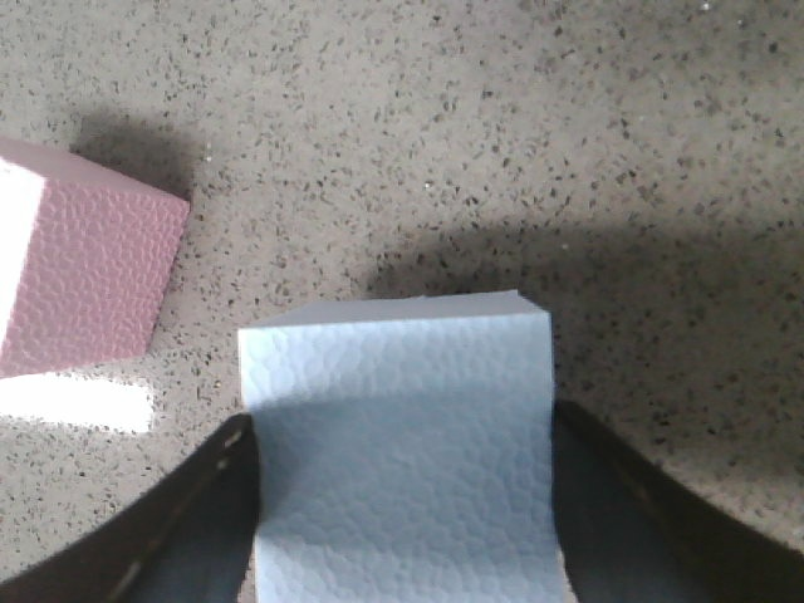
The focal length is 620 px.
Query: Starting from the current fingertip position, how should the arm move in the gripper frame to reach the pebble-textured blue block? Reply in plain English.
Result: For the tool tip to get to the pebble-textured blue block, move it 2 mm to the left, 13 mm up and 6 mm back.
